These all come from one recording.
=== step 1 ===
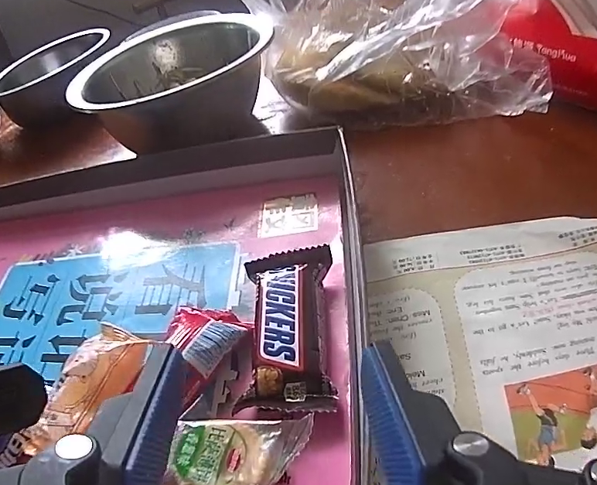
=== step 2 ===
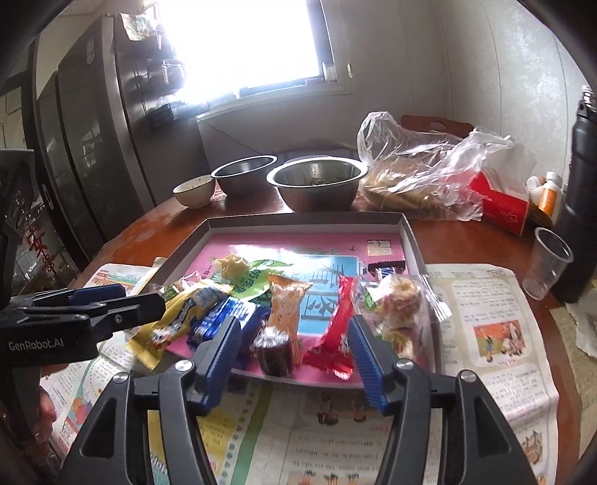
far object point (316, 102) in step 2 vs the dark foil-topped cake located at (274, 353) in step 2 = point (316, 102) in step 2
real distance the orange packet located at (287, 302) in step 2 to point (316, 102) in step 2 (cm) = 123.6
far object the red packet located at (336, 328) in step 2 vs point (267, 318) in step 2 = point (267, 318) in step 2
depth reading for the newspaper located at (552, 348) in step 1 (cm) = 18.7
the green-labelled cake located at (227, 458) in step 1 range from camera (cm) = 14.8
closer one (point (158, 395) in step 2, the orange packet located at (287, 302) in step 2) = point (158, 395) in step 2
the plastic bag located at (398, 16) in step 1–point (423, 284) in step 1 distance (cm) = 14.2
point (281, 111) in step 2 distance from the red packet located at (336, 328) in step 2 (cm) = 127.5
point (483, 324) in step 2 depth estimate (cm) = 16.7
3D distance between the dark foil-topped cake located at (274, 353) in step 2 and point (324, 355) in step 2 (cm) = 3.7
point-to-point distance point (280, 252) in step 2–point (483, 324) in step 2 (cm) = 25.7
